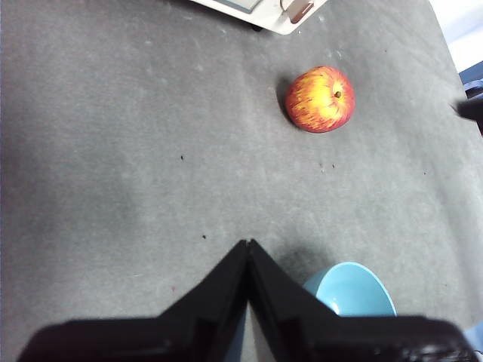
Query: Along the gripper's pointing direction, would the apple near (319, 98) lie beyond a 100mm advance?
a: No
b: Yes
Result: b
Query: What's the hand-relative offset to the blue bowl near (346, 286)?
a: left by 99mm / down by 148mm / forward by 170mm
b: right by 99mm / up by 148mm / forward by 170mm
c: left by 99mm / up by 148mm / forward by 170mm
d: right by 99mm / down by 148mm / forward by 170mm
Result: d
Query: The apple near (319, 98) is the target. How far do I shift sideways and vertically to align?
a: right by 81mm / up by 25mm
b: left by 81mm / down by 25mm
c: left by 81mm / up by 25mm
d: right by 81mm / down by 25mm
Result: a
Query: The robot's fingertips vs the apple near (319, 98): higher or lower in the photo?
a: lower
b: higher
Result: a
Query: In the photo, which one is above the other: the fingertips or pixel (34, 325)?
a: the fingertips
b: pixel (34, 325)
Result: a
